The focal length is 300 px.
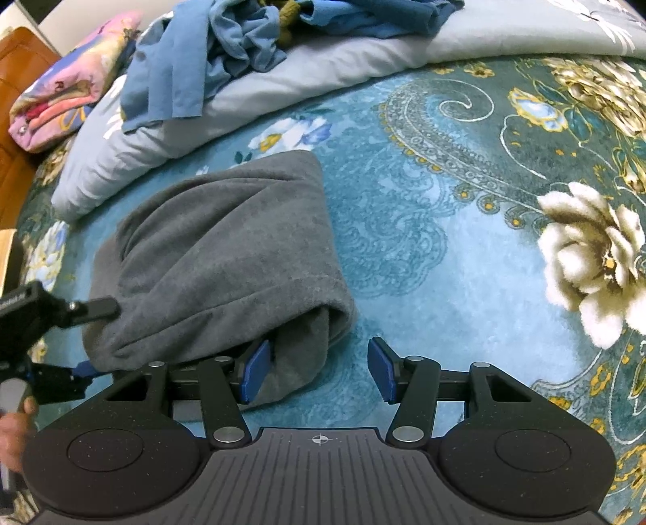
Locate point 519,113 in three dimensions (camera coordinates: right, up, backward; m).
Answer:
(0.236, 0.193, -0.263)

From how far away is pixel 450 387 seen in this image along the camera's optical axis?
0.084 metres

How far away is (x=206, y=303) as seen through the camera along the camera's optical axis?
16.7 centimetres

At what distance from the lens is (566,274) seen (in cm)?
19.3

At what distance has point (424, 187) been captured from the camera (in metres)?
0.261

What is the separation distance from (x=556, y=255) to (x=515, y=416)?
21.9 cm

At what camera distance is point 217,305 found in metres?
0.166

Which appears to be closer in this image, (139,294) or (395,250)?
(139,294)

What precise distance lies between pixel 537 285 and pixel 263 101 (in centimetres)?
36.6

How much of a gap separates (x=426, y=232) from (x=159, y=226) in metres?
0.212

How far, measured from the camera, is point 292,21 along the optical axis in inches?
12.06

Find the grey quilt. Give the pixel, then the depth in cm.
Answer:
(323, 68), 31.8 cm

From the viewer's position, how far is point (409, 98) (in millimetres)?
310

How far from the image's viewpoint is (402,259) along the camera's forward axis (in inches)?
9.59

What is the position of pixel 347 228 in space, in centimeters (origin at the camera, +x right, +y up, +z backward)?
(2.4, 4.3, -27.0)

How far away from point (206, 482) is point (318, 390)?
7.44 inches

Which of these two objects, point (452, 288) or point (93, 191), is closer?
point (452, 288)

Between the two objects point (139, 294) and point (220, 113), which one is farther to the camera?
point (220, 113)
